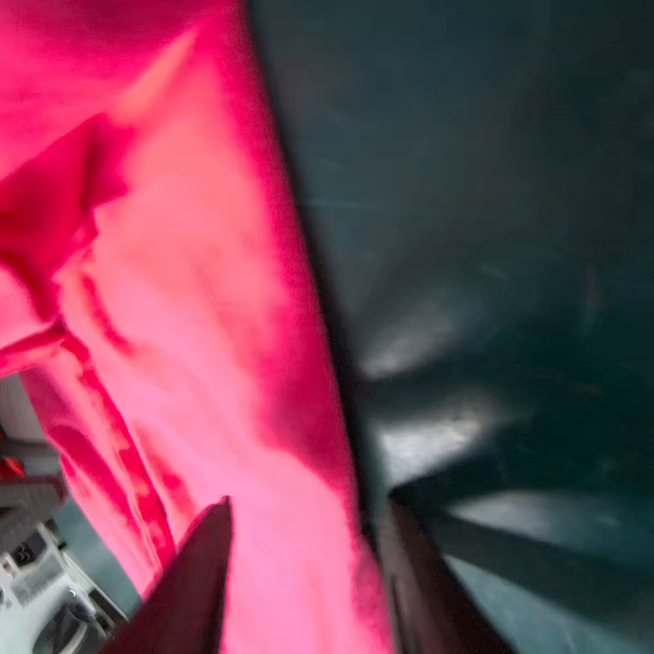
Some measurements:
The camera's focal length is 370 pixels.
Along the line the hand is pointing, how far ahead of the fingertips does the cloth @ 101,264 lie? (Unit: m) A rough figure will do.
0.05 m
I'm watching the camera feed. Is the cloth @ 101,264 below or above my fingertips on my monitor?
above
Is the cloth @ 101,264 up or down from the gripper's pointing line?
up
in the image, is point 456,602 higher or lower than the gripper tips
lower
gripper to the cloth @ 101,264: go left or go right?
left
